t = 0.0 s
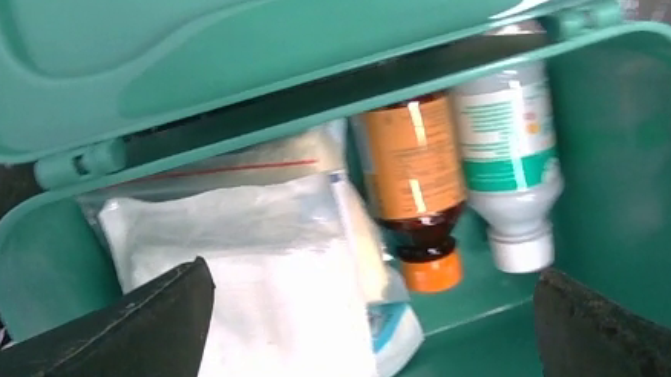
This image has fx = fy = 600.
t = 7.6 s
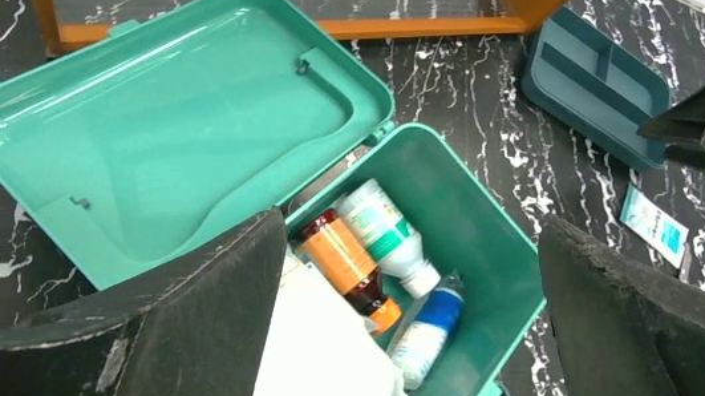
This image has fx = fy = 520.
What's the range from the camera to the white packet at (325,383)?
30.2 centimetres
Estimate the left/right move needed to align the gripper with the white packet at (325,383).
left by 5.0 centimetres
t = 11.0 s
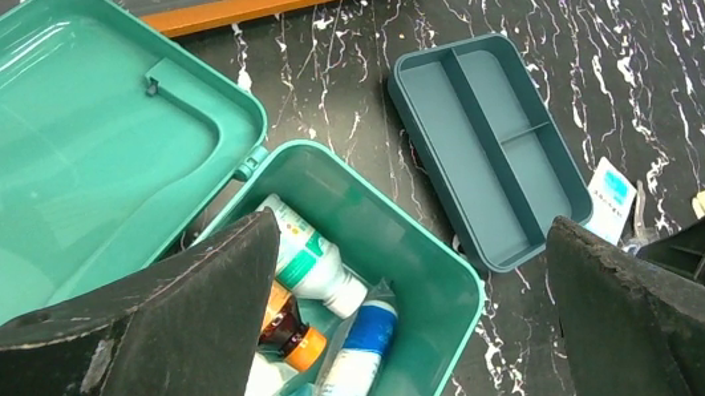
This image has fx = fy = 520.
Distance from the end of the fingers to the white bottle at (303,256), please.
22.2 centimetres
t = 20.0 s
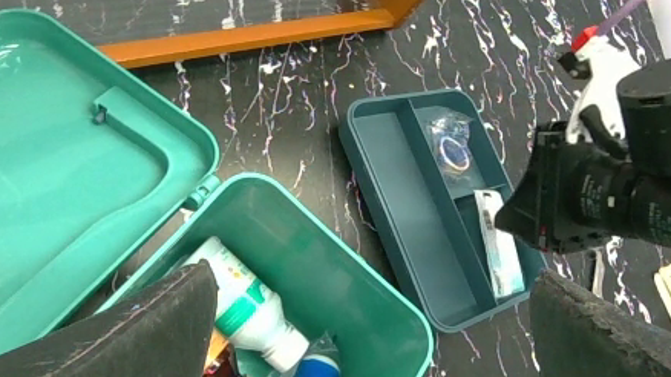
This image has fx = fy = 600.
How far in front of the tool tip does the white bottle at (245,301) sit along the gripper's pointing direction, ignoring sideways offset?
11.9 centimetres
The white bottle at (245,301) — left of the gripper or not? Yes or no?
yes
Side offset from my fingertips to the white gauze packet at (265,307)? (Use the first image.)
left by 3.8 centimetres
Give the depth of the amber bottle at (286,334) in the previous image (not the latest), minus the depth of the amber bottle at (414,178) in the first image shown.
8.4 centimetres
